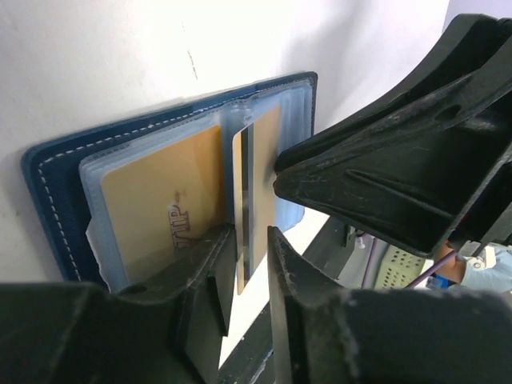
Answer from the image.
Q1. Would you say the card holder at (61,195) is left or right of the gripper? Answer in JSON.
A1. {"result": "left"}

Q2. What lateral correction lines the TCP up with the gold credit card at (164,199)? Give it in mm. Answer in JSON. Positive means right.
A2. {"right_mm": -31}

